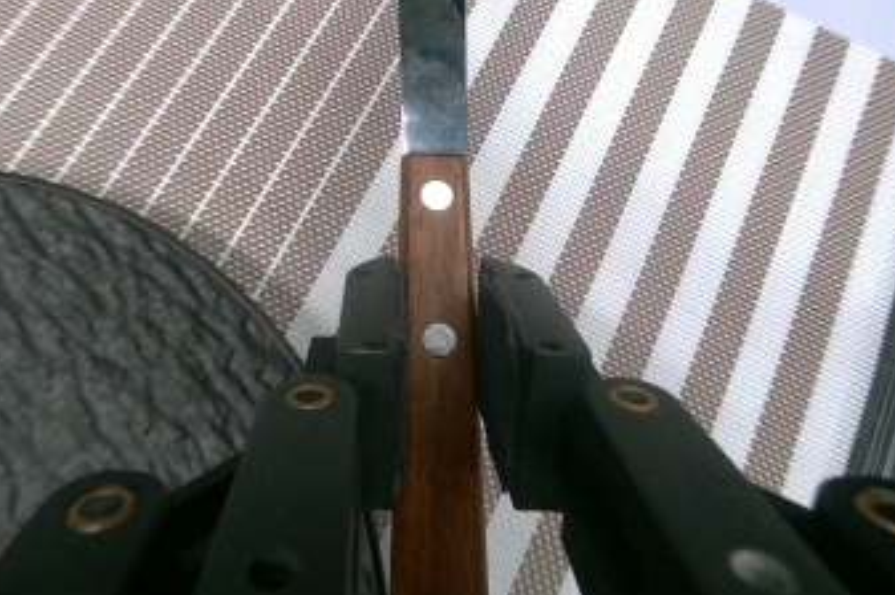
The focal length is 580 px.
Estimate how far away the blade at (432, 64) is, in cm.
10.5
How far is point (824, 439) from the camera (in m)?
0.156
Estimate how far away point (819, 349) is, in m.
0.161
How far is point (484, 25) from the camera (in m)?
0.178
